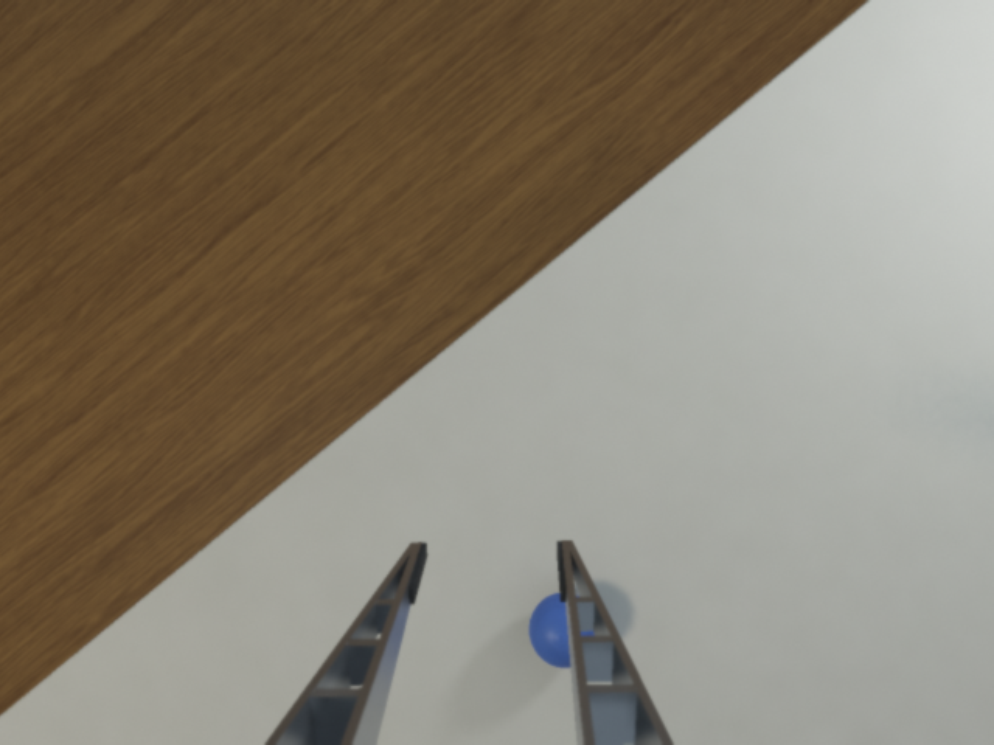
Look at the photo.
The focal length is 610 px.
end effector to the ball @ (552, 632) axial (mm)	161
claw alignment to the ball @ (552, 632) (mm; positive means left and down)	(-23, 163)
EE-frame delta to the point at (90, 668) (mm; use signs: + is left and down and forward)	(298, 238, 217)
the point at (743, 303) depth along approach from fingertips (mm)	276
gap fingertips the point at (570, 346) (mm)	281
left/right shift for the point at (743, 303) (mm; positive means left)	-155
